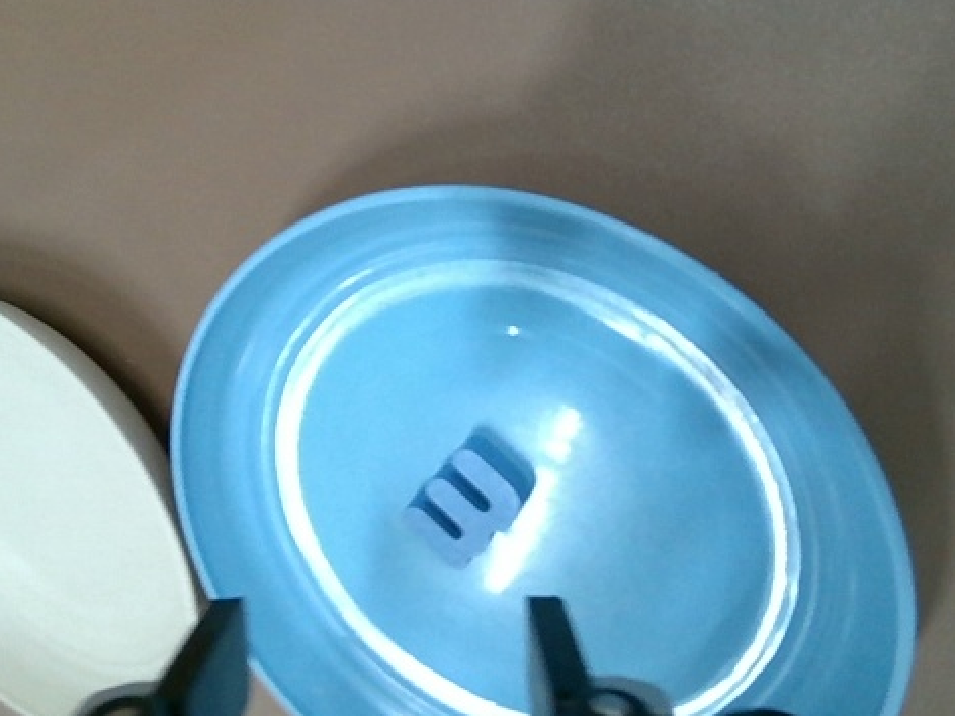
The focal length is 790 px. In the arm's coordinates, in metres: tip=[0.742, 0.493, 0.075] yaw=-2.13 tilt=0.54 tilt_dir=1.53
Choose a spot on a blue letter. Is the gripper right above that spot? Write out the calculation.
Blue letter: at (470, 496)
Going straight down, the gripper lands at: (485, 505)
Gap right in the image ≈ -0.004 m
Gap up in the image ≈ 0.001 m
Image right, in the arm's axes = (cos(yaw), sin(yaw)) = (cos(-2.13), sin(-2.13)) = (-0.531, -0.848)
Image up, in the arm's axes = (-sin(yaw), cos(yaw)) = (0.848, -0.531)
Move = gap right * image right + gap up * image up = -0.004 * (-0.531, -0.848) + 0.001 * (0.848, -0.531) = (0.003, 0.003) m
New position = tip + move = (0.742, 0.493) + (0.003, 0.003) = (0.745, 0.496) m
Length of the move = sqrt(0.003^2 + 0.003^2) = 0.004 m
Lined up (within 0.02 m)? 0.004 < 0.02, so yes
